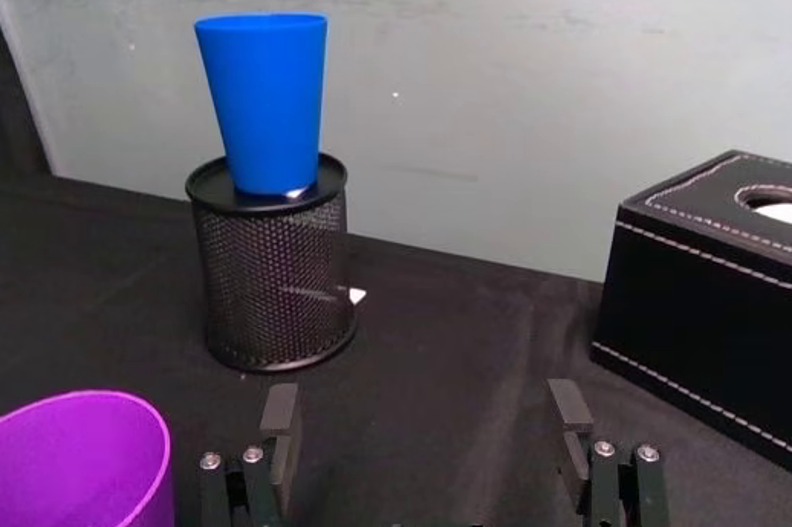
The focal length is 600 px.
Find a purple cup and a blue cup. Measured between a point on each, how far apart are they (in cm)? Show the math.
Purple cup: pixel (58, 489), depth ~ 18.7 cm
Blue cup: pixel (262, 58), depth ~ 26.5 cm
Offset across the image ~ 16.2 cm
Depth offset = 26.5 - 18.7 = 7.8 cm
Total distance = sqrt(offset across the image**2 + depth offset**2) = sqrt(16.2**2 + 7.8**2) = 18.0 cm
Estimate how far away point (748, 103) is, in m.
0.554
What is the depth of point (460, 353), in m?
0.335
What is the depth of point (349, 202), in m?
0.798
